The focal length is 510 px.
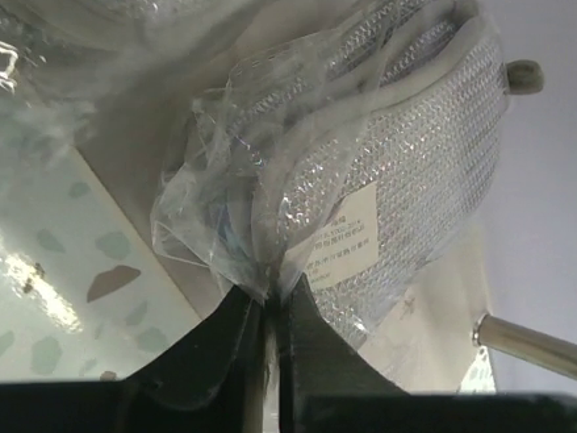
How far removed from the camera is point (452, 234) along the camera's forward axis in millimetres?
195

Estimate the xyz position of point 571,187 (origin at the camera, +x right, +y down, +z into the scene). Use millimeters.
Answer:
(240, -24, 426)

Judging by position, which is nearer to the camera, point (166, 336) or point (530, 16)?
point (166, 336)

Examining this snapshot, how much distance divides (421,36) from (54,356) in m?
0.201

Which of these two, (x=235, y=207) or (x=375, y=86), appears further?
(x=375, y=86)

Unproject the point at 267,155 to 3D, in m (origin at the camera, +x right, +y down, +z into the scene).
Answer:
(-0.005, -0.016, 0.132)

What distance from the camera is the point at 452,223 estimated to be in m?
0.192

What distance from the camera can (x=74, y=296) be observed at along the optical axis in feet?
0.756

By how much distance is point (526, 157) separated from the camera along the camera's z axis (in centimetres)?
43.4

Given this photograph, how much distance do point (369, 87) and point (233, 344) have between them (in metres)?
0.090

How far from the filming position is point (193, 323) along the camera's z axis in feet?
0.925

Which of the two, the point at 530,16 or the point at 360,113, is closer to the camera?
the point at 360,113

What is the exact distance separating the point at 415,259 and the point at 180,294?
13.8 centimetres

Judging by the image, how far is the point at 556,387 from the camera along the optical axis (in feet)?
2.021

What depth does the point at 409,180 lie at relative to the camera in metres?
0.165

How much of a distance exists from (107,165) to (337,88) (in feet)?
0.412

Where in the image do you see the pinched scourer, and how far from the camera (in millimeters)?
(426, 86), 159 millimeters

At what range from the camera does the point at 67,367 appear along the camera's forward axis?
23.5cm
